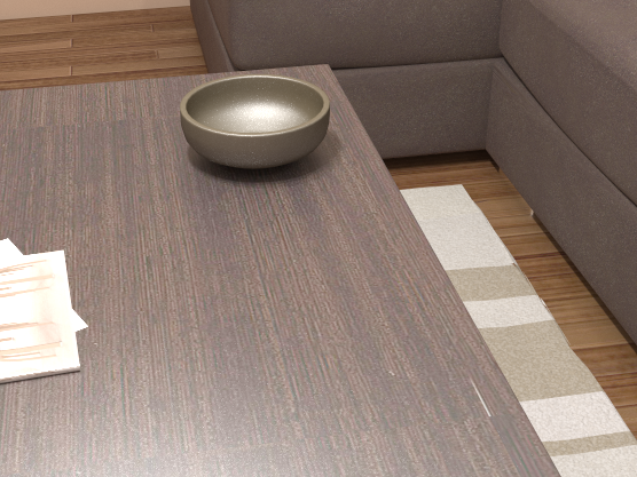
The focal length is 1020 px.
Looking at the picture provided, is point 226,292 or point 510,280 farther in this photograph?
point 510,280

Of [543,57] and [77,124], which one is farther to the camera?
[543,57]

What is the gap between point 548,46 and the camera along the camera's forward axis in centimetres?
218

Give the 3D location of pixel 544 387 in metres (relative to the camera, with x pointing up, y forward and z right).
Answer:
(-0.28, 1.93, 0.42)

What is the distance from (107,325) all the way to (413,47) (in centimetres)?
150

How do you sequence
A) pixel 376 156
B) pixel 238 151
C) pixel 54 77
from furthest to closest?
pixel 54 77 > pixel 376 156 > pixel 238 151

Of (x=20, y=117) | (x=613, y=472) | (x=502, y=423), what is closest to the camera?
(x=502, y=423)

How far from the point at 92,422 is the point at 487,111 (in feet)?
5.87

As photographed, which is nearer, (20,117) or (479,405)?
(479,405)

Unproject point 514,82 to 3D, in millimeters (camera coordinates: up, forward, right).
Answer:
(365, 2416, 458)

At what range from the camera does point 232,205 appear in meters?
1.39

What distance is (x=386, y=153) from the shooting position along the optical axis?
2.60 metres

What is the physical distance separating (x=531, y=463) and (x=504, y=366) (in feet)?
3.34

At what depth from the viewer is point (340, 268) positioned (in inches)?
49.4

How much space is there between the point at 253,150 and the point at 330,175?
0.13 meters

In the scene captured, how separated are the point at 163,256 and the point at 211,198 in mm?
158

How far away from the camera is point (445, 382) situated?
107cm

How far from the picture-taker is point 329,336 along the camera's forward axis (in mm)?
1137

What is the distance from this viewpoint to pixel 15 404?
103 cm

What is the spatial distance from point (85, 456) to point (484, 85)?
5.94 ft

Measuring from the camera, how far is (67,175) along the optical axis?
1.46m

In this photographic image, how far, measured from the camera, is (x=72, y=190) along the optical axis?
4.66ft

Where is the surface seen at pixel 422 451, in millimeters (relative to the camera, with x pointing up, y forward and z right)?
(-204, 984, 99)
